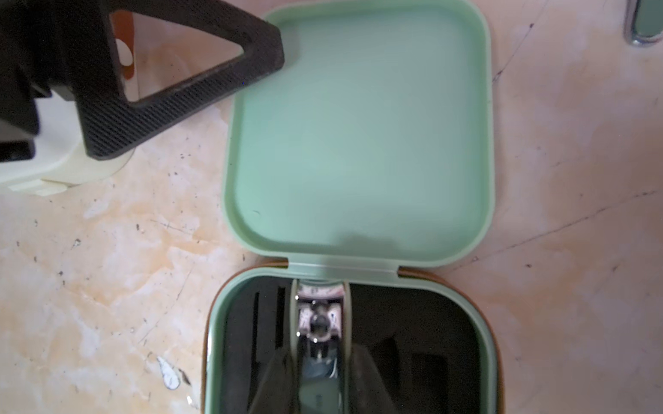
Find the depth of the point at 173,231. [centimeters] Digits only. 14.4
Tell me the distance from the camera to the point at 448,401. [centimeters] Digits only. 11.1
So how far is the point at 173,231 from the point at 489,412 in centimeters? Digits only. 15.6
